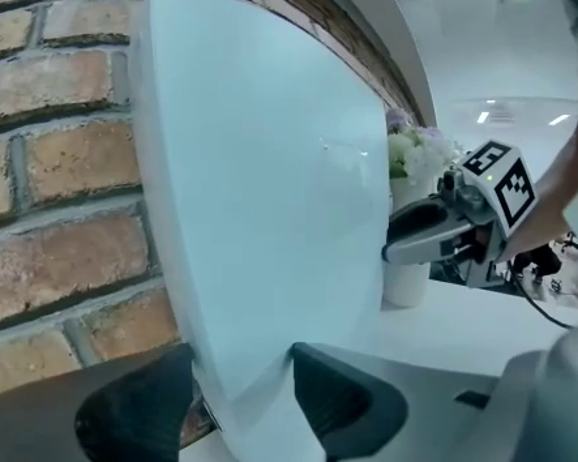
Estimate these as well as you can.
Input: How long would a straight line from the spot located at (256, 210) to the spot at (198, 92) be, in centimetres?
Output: Around 5.1 centimeters.
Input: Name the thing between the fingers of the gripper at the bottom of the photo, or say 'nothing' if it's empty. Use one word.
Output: Panel
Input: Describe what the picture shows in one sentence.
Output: A gripper with dark fingertips is at the edge of a smooth white panel next to a brick wall, while a second gripper with black-and-white square markers reaches in from the right, near a white vase of pale flowers.
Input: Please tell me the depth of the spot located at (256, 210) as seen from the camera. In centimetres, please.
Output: 8.1 centimeters or so.
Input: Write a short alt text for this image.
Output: Two grippers at a glossy white panel beside a brick wall.
